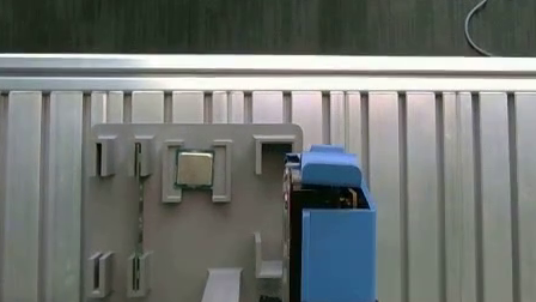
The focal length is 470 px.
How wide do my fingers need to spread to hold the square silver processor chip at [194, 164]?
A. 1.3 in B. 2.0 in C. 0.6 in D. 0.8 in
A
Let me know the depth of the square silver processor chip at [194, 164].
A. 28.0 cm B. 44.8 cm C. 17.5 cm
B
